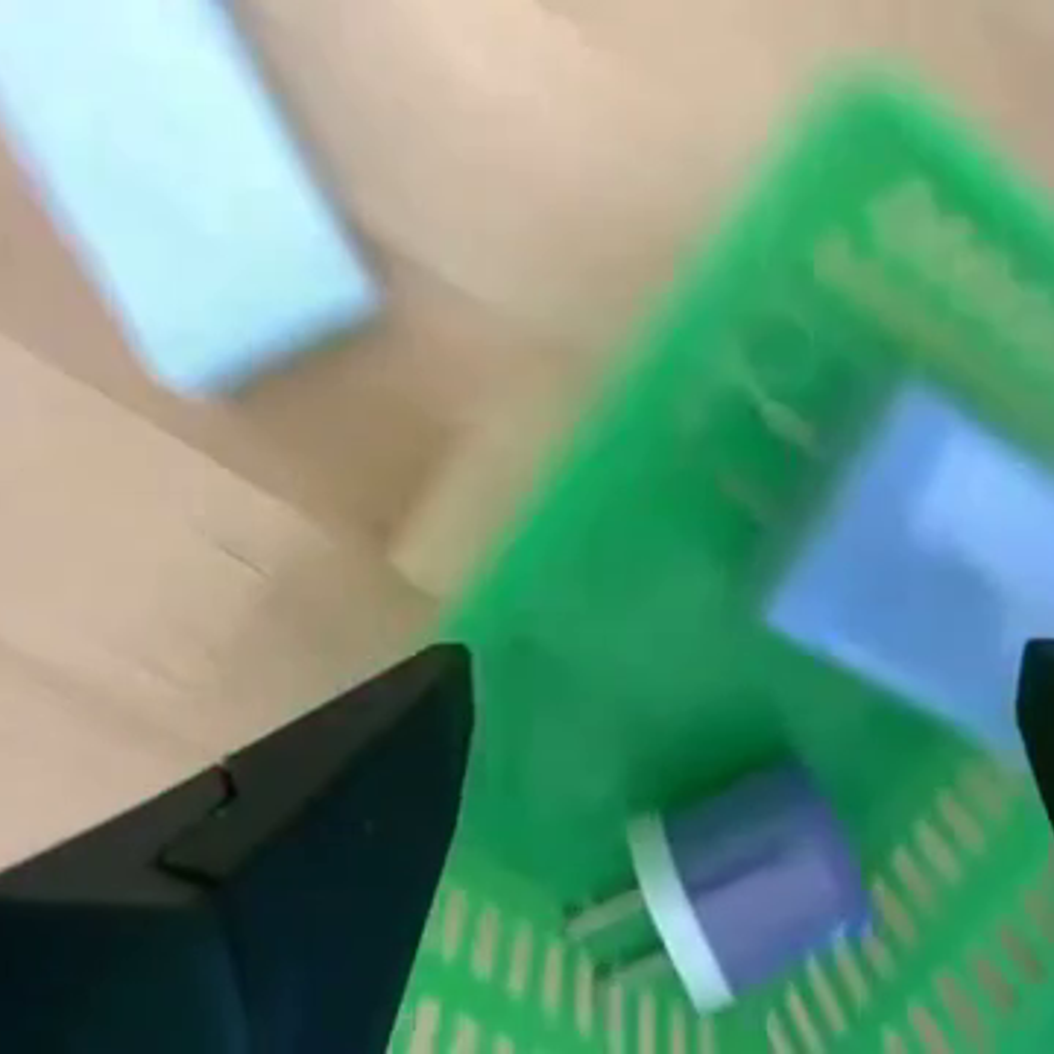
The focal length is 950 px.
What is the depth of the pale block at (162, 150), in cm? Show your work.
Physical span: about 3.6 cm
Edge pixels: (54, 216), (267, 88)
Span in pixels = sqrt((267 - 54)^2 + (216 - 88)^2) = 249 px
Depth = focal length * physical span / span in pixels = 950 * 3.6 / 249 = 13.7 cm
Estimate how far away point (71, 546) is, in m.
0.161
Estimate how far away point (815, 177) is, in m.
0.124
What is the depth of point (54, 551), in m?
0.161
